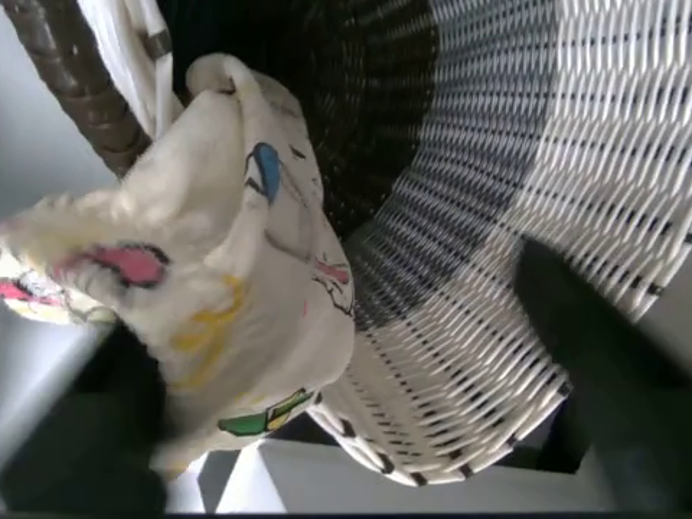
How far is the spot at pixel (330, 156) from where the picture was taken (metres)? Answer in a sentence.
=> The distance between the lens and the spot at pixel (330, 156) is 0.566 metres.
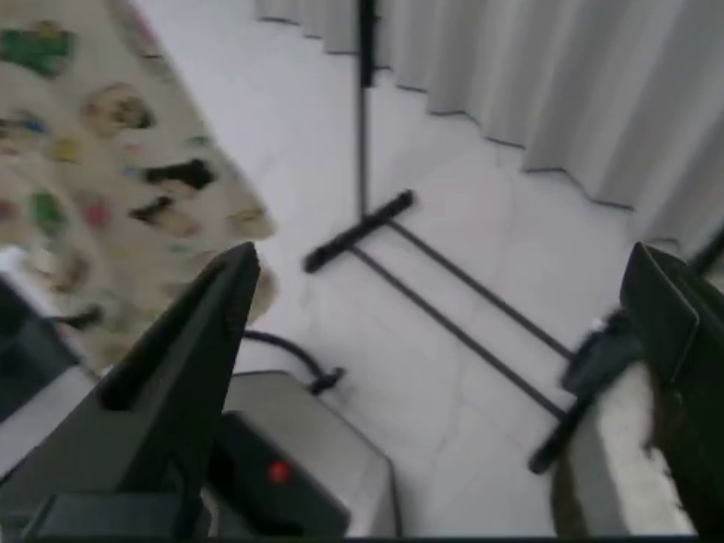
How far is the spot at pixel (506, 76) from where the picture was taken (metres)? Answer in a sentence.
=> The distance between the lens and the spot at pixel (506, 76) is 1.435 metres.
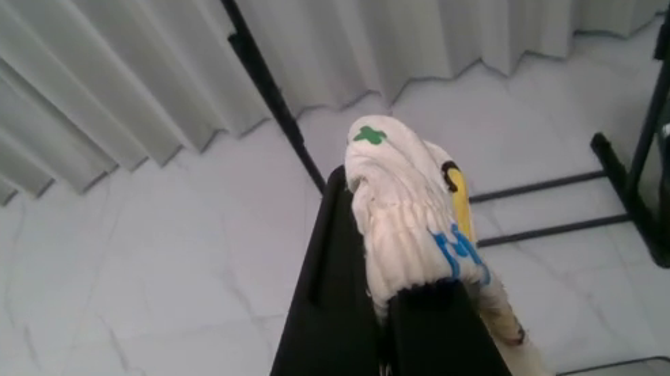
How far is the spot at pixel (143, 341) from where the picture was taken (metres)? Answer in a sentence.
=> The distance between the lens and the spot at pixel (143, 341) is 1.308 metres.
